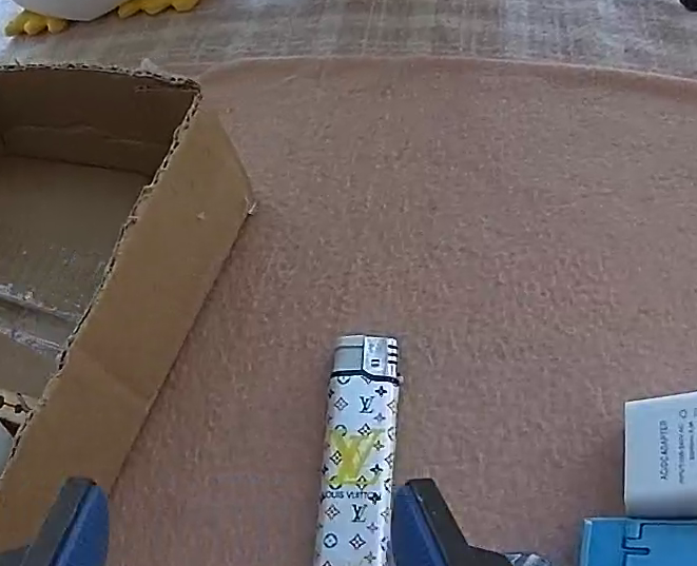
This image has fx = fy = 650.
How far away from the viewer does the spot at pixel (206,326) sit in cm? 24.2
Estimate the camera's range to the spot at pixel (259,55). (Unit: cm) 32.2
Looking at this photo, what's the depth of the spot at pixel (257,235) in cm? 25.9
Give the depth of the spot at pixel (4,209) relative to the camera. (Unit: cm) 28.8
